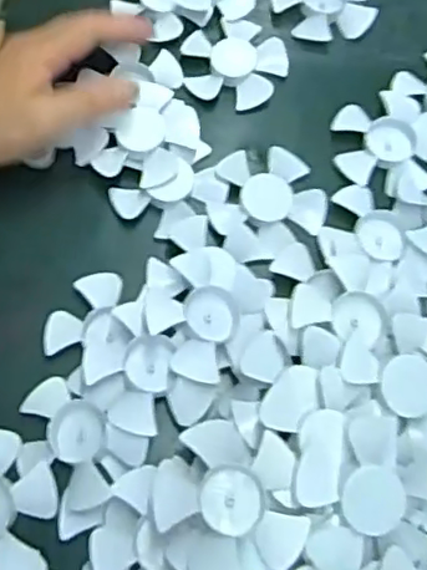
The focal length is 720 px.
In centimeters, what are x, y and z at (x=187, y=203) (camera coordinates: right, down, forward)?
(-1.6, -5.1, 44.6)

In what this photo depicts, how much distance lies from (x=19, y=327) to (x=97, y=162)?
0.110 metres

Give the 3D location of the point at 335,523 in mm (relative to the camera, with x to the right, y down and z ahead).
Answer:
(56, 110, 372)

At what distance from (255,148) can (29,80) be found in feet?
0.503

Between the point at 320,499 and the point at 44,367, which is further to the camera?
the point at 44,367

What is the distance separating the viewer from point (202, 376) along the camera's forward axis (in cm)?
39.6

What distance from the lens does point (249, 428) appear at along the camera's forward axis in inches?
15.61

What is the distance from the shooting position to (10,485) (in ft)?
1.244

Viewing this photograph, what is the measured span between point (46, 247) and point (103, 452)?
0.417 ft

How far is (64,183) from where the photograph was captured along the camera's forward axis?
452 millimetres

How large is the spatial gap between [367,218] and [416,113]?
8.7cm

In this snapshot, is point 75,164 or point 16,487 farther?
point 75,164

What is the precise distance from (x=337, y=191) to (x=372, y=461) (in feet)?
0.535

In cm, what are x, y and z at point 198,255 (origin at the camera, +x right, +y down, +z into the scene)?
(-0.9, -1.8, 42.1)

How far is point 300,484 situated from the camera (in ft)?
1.203

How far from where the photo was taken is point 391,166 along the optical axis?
463 millimetres

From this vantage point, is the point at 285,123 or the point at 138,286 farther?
the point at 285,123

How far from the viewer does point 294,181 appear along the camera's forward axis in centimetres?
45.2

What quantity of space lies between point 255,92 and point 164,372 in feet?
0.643

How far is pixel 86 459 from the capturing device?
385mm

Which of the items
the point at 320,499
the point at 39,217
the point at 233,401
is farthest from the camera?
the point at 39,217

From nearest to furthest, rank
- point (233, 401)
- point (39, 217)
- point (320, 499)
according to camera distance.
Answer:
1. point (320, 499)
2. point (233, 401)
3. point (39, 217)

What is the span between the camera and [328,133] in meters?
0.473
